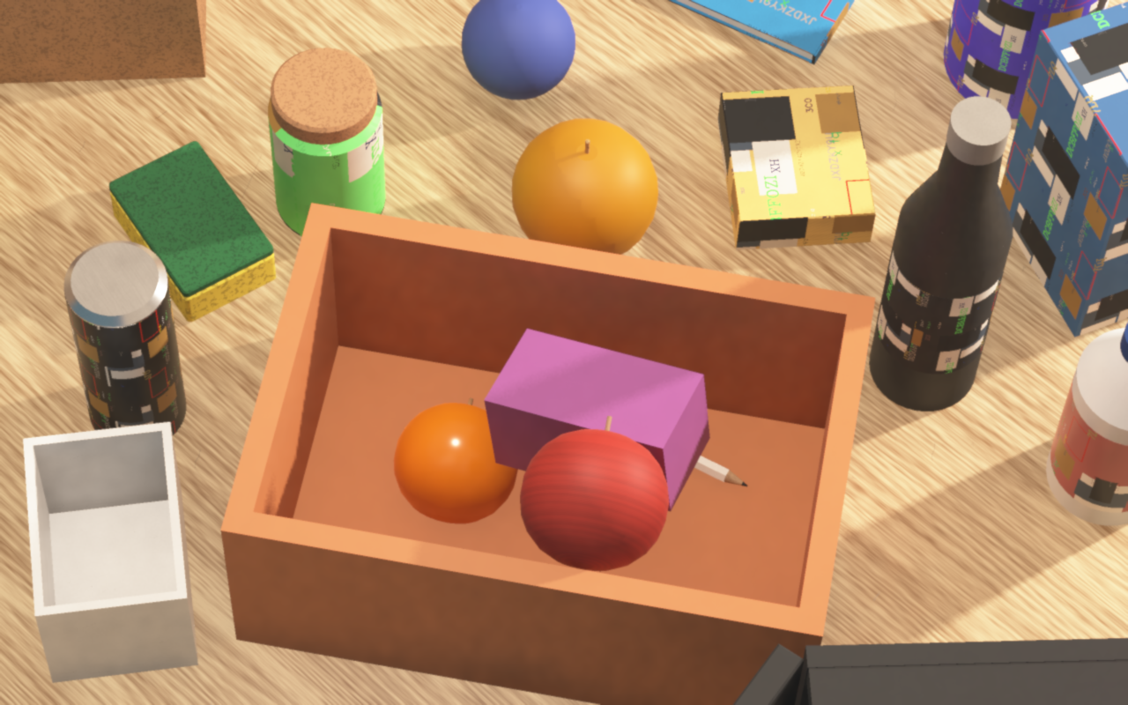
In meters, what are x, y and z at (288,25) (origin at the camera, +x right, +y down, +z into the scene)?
(-0.164, -0.195, 1.835)

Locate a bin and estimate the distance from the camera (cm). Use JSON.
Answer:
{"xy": [109, 552], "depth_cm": 164.1}

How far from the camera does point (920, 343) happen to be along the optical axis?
5.405 ft

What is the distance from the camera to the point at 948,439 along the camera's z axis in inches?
66.74

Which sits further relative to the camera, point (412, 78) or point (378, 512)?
point (412, 78)

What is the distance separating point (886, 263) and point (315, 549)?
1.366ft

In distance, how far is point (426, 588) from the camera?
1.529 m

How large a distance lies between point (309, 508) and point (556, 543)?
0.198 meters

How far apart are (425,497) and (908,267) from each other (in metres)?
0.280

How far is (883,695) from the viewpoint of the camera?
4.580 ft

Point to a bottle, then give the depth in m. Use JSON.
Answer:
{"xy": [946, 267], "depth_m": 1.585}

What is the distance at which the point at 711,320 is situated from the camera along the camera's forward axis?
162.2 cm

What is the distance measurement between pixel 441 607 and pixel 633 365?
0.160 meters

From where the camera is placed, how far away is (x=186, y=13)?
176.0 centimetres

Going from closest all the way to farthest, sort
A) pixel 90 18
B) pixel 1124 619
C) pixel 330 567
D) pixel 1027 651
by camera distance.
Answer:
1. pixel 1027 651
2. pixel 330 567
3. pixel 1124 619
4. pixel 90 18

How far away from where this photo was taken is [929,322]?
5.343ft

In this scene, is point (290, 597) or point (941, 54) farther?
point (941, 54)

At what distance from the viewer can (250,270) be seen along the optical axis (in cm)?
171.5

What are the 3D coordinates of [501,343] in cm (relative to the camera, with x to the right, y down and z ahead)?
(-3.4, -0.5, 167.9)
